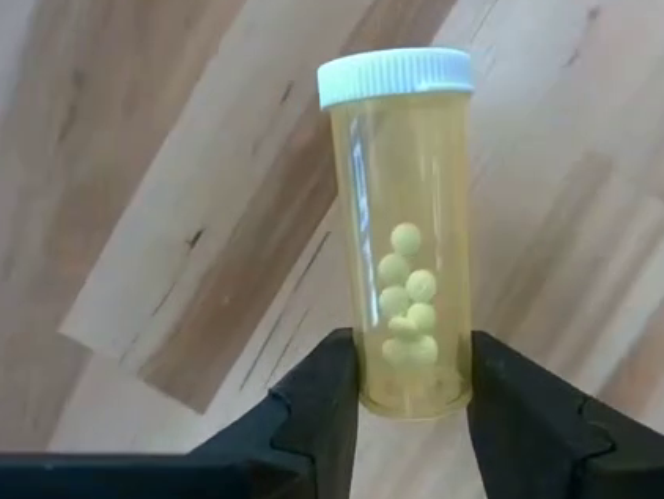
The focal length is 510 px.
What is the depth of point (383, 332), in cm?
9.4
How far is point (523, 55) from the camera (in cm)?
12.7
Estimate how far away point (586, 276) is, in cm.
13.5
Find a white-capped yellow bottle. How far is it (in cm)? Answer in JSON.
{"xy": [395, 92], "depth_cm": 8.5}
